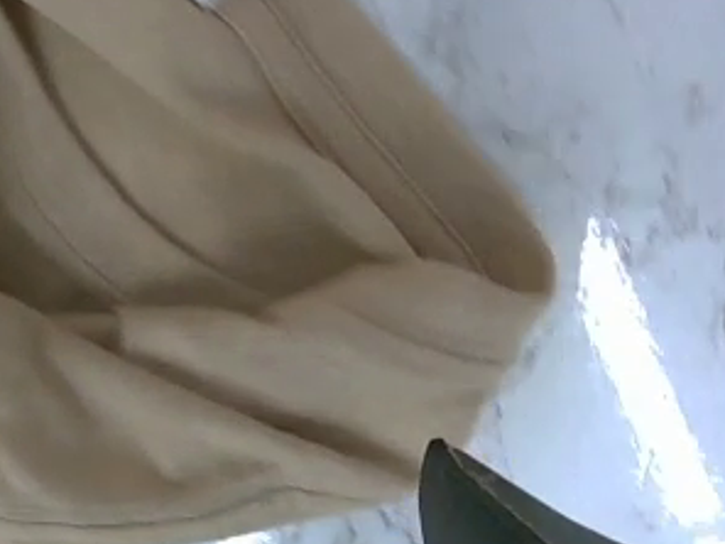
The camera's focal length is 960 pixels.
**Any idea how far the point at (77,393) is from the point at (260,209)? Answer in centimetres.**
about 5.6 cm

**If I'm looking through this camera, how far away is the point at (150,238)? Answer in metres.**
about 0.214 m

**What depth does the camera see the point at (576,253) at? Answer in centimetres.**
about 20.8 cm

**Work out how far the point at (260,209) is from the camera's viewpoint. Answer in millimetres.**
about 210 mm

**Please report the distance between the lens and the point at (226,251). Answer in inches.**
about 8.4 in

